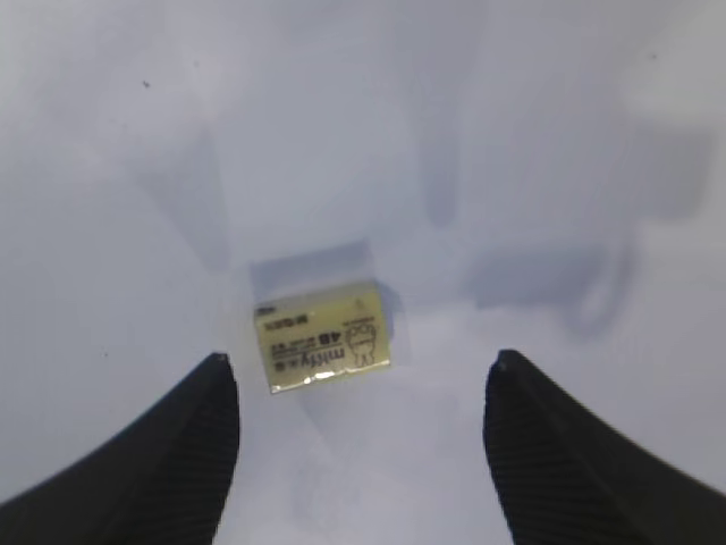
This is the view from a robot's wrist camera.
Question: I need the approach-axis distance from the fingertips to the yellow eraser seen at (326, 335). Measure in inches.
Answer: That'd be 0.7 in.

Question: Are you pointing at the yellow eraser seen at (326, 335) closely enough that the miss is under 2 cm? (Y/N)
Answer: Y

